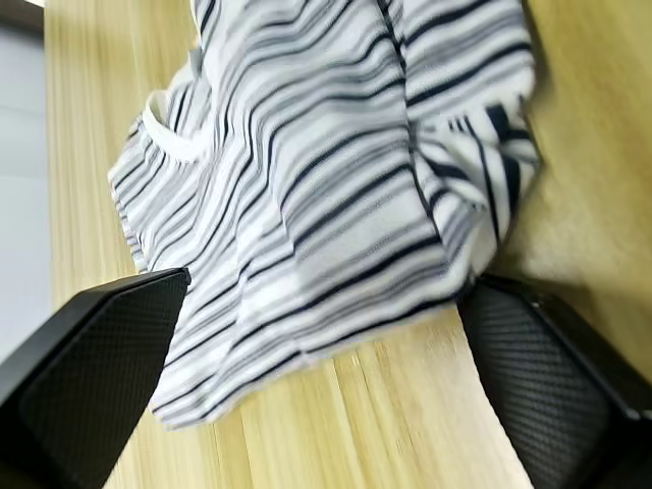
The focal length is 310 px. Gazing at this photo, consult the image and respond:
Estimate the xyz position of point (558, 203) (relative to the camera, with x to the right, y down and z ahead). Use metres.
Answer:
(0.059, -0.015, 0.079)

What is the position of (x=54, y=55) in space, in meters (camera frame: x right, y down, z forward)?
(-0.473, -0.357, 0.522)

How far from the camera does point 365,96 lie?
3.82 inches

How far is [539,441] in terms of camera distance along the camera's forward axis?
0.198 ft

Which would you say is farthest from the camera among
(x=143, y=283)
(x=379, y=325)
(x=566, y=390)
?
(x=379, y=325)

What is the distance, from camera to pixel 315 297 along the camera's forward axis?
0.329 ft

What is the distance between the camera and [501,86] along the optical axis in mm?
80

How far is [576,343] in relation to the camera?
0.054m

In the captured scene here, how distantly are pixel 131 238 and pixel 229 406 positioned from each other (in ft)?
0.512

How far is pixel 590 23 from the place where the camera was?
0.246 feet

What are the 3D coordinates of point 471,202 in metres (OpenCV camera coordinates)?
(0.032, -0.014, 0.070)

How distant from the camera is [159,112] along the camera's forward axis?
0.211m

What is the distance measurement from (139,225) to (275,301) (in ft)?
0.542

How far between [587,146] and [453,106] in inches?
1.34

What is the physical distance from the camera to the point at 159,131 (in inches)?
8.12

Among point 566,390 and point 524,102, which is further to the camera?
point 524,102

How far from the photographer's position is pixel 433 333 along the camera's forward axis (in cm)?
9.3

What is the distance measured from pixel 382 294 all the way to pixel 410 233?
20 mm

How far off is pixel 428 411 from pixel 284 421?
0.229 feet

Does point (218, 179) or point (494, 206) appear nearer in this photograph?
point (494, 206)

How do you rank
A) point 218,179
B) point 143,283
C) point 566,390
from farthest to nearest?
point 218,179
point 143,283
point 566,390

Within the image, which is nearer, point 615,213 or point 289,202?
point 615,213

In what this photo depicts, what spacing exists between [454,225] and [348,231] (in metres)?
0.029
